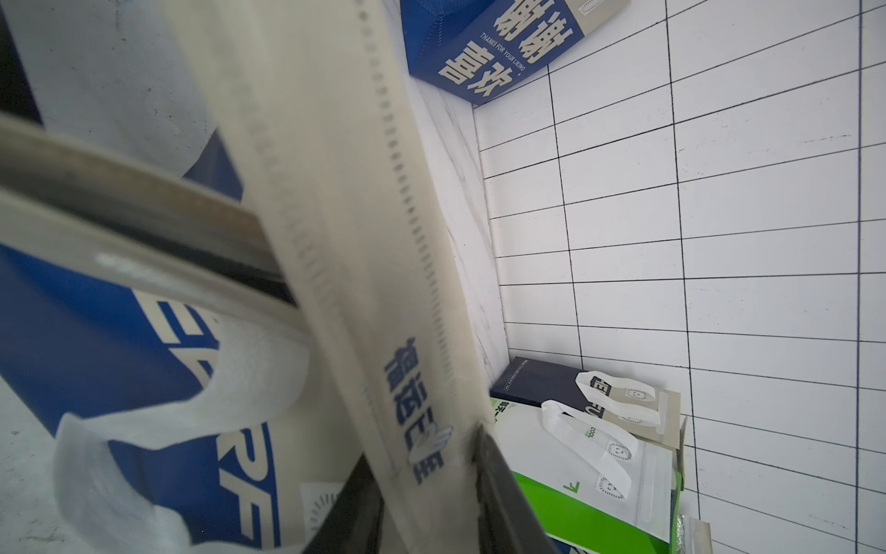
How far past the fingertips, in the pointing direction, is the white handle at pixel (555, 424)?
Options: 58 mm | 244 mm | 119 mm | 502 mm
Answer: 244 mm
State the lateral offset of the white handle at pixel (555, 424) with respect to the gripper tips.
Options: left 174 mm | right 174 mm
Answer: right 174 mm
